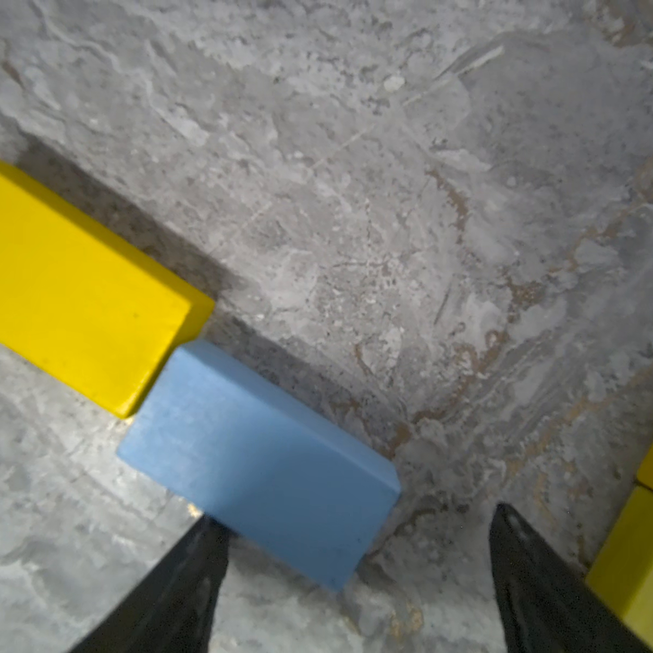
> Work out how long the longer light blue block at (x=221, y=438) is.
60 mm end to end.
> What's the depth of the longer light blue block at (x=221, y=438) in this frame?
About 83 mm.
